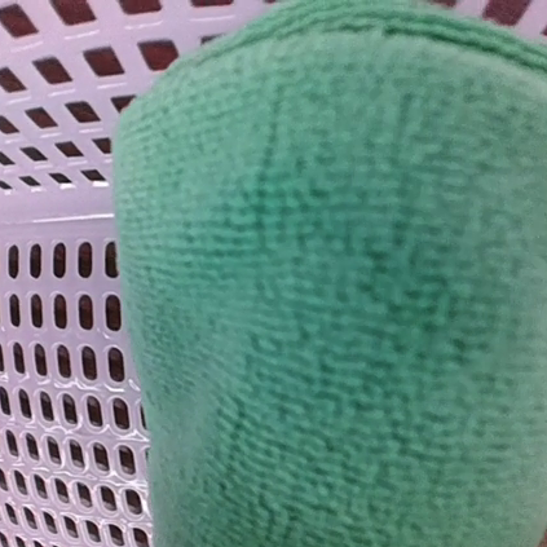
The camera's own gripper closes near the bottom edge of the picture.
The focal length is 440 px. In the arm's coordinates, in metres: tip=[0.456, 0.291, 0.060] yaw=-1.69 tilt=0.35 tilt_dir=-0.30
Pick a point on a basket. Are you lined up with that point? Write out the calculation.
Basket: at (32, 524)
Going straight down, the gripper lands at: (331, 467)
Error right in the picture: about -0.123 m
Error up in the picture: about -0.035 m
Picture right, in the arm's axes = (cos(yaw), sin(yaw)) = (cos(-1.69), sin(-1.69)) = (-0.119, -0.993)
Picture up, in the arm's axes = (-sin(yaw), cos(yaw)) = (0.993, -0.119)
Move = error right * picture right + error up * picture up = -0.123 * (-0.119, -0.993) + (-0.035) * (0.993, -0.119) = (-0.020, 0.126) m
Target = tip + move = (0.456, 0.291) + (-0.020, 0.126) = (0.436, 0.417) m
Length of the move = sqrt((-0.020)^2 + 0.126^2) = 0.128 m
Lined up (within 0.02 m)? 0.128 >= 0.02, so no
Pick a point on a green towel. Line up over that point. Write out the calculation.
Green towel: at (409, 248)
Going straight down, the gripper lands at: (331, 467)
Error right in the picture: about 0.007 m
Error up in the picture: about 0.063 m
Picture right, in the arm's axes = (cos(yaw), sin(yaw)) = (cos(-1.69), sin(-1.69)) = (-0.119, -0.993)
Picture up, in the arm's axes = (-sin(yaw), cos(yaw)) = (0.993, -0.119)
Move = error right * picture right + error up * picture up = 0.007 * (-0.119, -0.993) + 0.063 * (0.993, -0.119) = (0.062, -0.014) m
Target = tip + move = (0.456, 0.291) + (0.062, -0.014) = (0.518, 0.277) m
Length of the move = sqrt(0.062^2 + (-0.014)^2) = 0.064 m
Lined up to begin with (within 0.02 m)? 0.064 >= 0.02, so no
